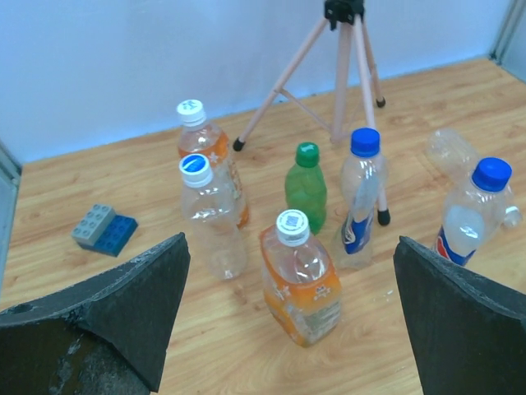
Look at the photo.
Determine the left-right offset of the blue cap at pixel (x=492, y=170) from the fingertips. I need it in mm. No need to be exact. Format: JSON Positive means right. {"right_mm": 178}
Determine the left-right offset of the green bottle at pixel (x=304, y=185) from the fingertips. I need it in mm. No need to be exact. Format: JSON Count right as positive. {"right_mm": 13}
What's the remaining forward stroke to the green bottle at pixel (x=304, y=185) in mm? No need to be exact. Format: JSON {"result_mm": 237}
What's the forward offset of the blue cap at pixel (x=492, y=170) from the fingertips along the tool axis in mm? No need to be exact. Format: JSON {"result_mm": 140}
